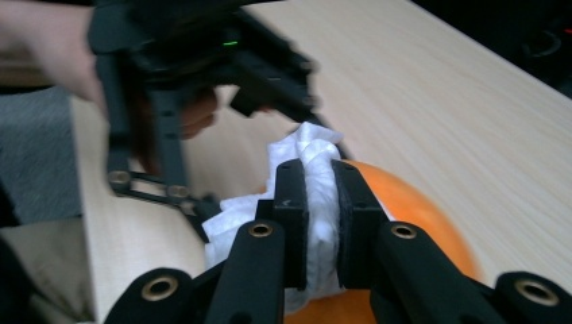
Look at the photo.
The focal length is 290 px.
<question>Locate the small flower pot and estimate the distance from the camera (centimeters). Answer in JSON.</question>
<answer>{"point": null, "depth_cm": null}</answer>
<question>Could you estimate how far the surface at <38, 110> is from the camera in centimeters? Answer in JSON.</question>
<answer>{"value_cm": 123.7}</answer>
<question>The surface at <49, 207> is how far from the camera in centimeters? Answer in JSON.</question>
<answer>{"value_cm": 96.4}</answer>
